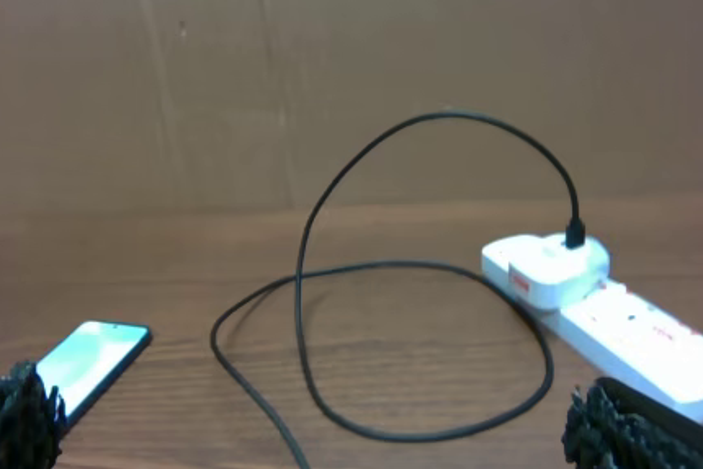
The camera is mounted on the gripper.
> Project the fingertip-to-phone vector onto the approach axis: how long is it?
About 26 cm
> Which way is the phone from the fingertips, left or right, and how far?
19 cm to the left
